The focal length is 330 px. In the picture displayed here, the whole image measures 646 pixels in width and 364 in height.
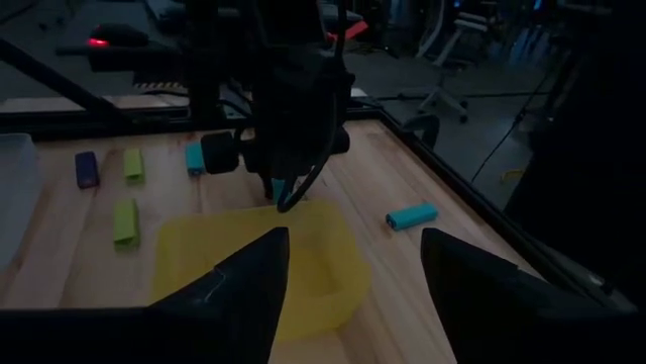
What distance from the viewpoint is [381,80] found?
3528 millimetres

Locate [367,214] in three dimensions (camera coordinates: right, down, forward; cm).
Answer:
(6.0, 4.4, 46.9)

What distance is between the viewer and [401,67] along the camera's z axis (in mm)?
4002

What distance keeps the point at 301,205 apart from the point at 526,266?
0.301m

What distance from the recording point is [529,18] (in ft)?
13.216

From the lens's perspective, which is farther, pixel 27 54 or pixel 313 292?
pixel 27 54

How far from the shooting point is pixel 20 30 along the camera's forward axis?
10.832ft

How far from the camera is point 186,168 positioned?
512 millimetres

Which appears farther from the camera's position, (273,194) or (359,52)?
(359,52)

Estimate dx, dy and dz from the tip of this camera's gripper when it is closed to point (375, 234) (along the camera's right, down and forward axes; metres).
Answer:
(0.056, 0.048, 0.330)

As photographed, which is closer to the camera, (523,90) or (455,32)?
(455,32)

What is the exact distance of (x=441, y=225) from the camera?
0.466 meters

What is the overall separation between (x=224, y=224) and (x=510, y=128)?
315.7 cm

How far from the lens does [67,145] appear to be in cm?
52.8

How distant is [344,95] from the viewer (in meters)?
0.320

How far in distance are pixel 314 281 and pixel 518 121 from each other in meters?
3.183

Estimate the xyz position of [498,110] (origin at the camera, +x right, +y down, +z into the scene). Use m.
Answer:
(1.708, -0.723, 3.243)

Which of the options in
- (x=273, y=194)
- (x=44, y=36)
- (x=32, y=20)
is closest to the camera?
(x=273, y=194)

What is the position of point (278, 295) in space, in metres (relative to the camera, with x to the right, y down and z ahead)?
(-0.013, 0.031, 0.092)

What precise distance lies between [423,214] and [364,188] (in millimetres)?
101

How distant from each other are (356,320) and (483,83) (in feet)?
13.828

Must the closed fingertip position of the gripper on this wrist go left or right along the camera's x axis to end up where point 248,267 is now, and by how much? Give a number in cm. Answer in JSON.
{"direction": "left", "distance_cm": 2.8}

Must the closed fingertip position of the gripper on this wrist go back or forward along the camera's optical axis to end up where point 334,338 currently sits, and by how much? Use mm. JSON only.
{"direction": "forward", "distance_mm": 206}

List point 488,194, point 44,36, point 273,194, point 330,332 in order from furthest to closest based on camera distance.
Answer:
point 44,36, point 488,194, point 273,194, point 330,332

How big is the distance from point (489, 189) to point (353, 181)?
183.5 cm

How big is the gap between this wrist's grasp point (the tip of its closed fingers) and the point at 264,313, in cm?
4.2

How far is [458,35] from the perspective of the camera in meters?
2.568
